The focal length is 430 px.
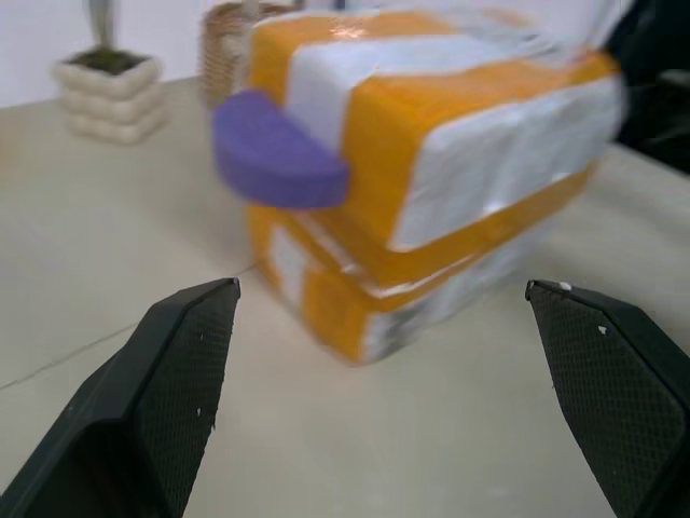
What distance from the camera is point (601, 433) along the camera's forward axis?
0.075 meters

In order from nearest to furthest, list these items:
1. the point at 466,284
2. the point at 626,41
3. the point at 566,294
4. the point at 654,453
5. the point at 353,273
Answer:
the point at 654,453 < the point at 566,294 < the point at 353,273 < the point at 466,284 < the point at 626,41

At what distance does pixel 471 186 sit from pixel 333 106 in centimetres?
8.4

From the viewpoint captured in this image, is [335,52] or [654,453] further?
[335,52]

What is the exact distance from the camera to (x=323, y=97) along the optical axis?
219 millimetres

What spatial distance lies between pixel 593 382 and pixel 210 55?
0.584m

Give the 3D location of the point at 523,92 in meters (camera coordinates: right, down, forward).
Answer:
(0.096, -0.091, 0.228)

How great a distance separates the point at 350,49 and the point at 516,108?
94 mm

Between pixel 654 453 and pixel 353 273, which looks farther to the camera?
pixel 353 273

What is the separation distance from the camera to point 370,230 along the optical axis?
0.231 m

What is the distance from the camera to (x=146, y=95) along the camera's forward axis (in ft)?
1.627

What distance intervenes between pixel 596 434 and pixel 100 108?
0.552 meters

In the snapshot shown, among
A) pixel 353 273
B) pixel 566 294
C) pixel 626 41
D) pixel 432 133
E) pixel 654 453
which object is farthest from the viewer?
pixel 626 41

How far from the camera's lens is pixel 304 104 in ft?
0.763

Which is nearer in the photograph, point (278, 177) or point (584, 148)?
point (278, 177)

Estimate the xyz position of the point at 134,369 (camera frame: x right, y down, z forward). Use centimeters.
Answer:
(-3.1, 1.6, 6.2)

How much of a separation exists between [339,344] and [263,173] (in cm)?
15.3

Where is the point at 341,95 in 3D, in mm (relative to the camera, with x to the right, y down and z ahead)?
(-2, -82, 210)

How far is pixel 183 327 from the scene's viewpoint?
0.234 ft

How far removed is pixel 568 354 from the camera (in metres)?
0.086

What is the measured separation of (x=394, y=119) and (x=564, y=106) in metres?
0.119

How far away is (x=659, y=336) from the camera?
6.9cm

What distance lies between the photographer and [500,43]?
281 mm
